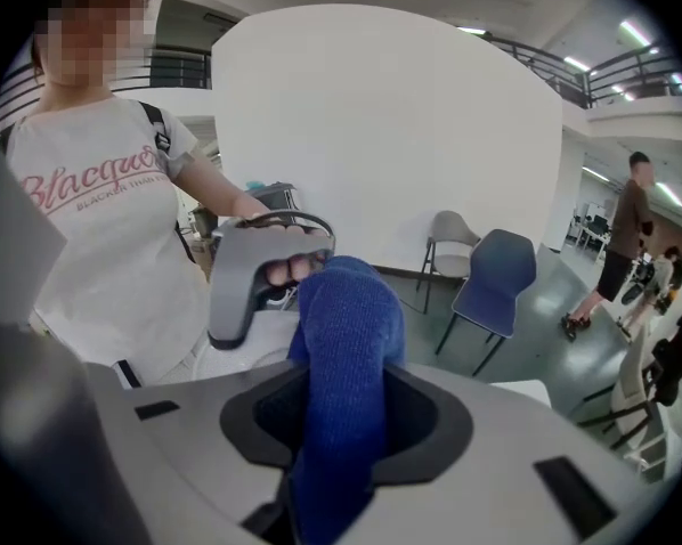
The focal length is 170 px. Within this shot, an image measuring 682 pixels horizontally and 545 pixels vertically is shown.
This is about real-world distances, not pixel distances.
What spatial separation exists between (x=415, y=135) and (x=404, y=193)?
1.664ft

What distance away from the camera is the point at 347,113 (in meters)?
1.184

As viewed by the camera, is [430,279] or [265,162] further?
[265,162]

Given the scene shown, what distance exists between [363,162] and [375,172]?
0.485ft

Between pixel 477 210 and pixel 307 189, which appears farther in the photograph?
pixel 307 189

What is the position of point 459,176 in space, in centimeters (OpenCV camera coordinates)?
(97.3, -80.5, 114.2)

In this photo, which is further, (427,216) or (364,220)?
(364,220)

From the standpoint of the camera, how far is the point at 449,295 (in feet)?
5.161

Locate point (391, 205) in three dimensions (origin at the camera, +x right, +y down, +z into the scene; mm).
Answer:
(472, -627, 1511)

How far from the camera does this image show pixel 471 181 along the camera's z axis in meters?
1.118

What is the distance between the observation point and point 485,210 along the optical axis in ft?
3.856

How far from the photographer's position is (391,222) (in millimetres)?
1599

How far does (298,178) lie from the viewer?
66.38 inches

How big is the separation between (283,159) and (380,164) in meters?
1.047

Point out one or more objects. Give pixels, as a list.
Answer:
- blue cloth [343, 369]

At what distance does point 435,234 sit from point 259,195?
1.514 metres

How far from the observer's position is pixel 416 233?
1555mm

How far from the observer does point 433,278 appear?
5.765 feet
